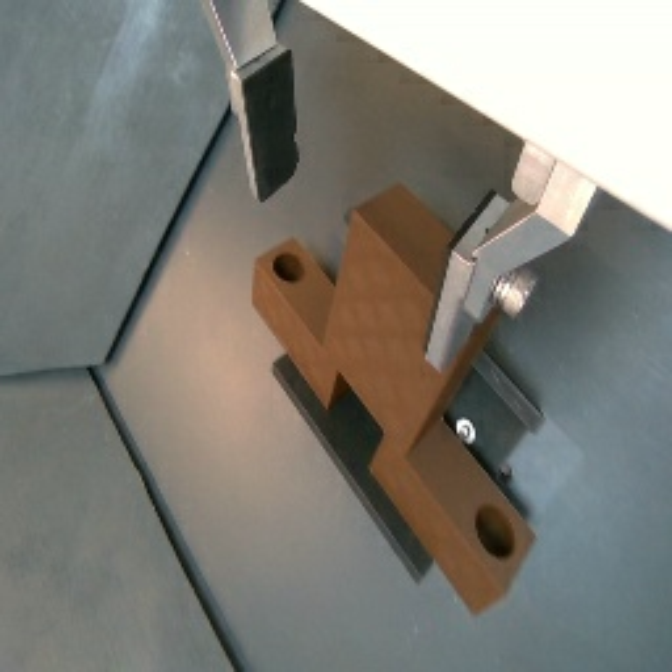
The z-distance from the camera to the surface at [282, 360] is 24.7 cm.
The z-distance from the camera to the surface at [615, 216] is 20.4 cm.
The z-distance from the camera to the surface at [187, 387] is 32.3 cm.
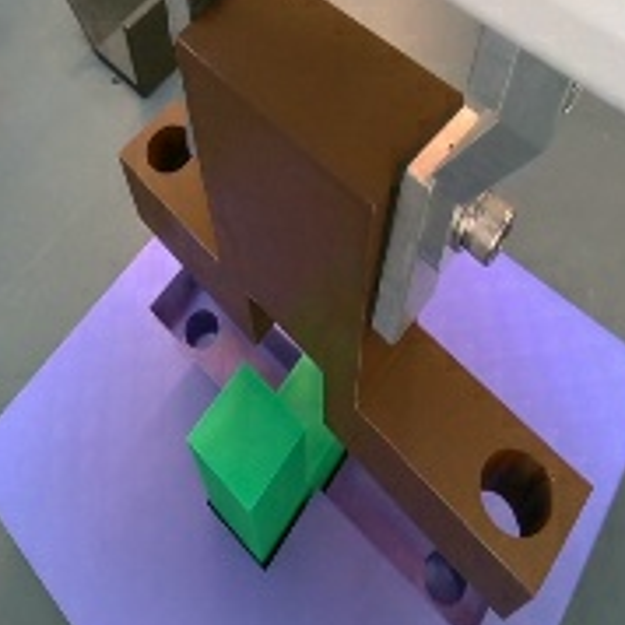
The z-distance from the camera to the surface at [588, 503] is 23.9 cm.
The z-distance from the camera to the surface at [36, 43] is 43.4 cm.
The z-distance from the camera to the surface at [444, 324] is 27.2 cm.
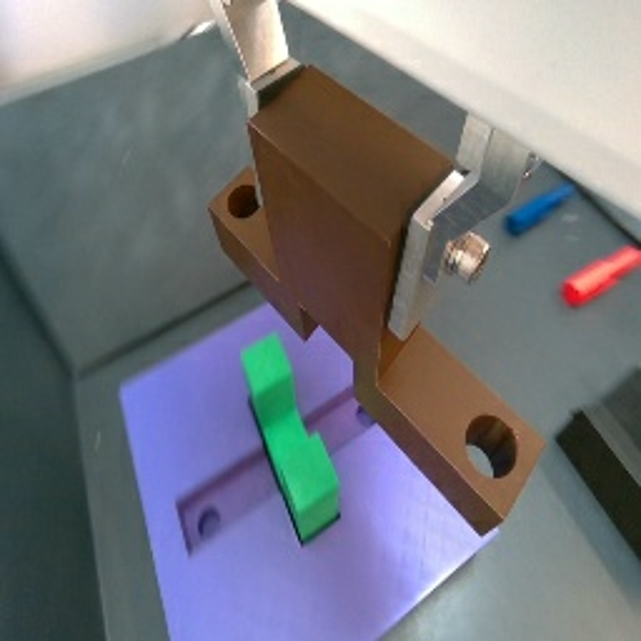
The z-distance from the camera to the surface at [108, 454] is 37.8 cm.
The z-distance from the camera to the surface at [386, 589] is 27.1 cm.
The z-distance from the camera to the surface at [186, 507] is 31.3 cm.
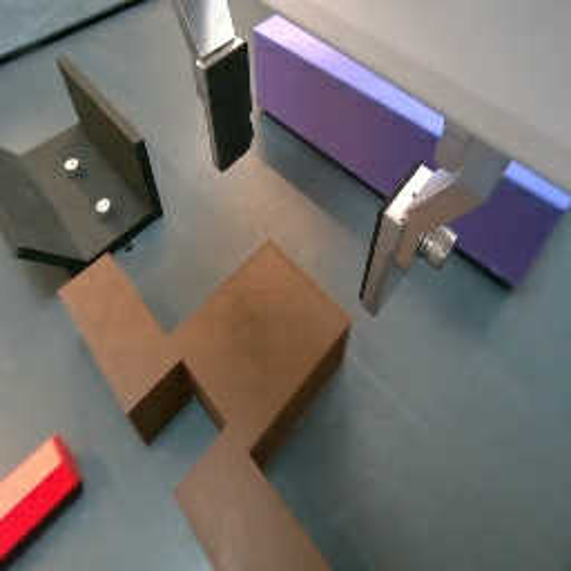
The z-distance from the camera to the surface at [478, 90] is 6.1 cm.
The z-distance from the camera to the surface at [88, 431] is 17.9 cm.
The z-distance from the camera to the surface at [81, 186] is 25.9 cm.
